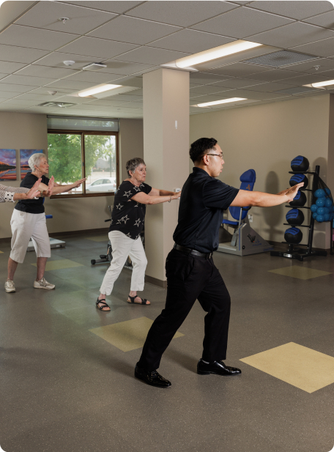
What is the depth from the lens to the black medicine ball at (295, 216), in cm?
692.2
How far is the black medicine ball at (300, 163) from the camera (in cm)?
680.1
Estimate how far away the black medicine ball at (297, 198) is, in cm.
687.5
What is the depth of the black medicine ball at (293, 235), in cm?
694.1
